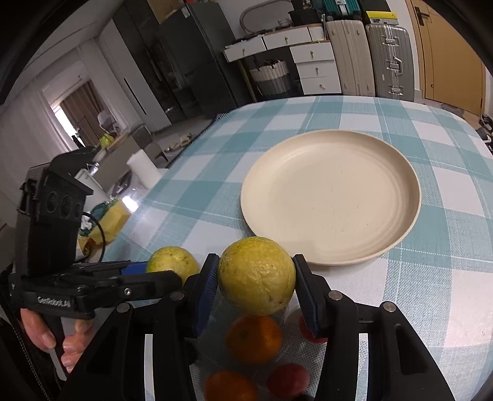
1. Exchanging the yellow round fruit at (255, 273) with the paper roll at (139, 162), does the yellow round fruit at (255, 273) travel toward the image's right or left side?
Left
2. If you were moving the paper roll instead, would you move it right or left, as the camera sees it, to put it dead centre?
Right
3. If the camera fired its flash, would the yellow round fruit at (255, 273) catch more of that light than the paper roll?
Yes
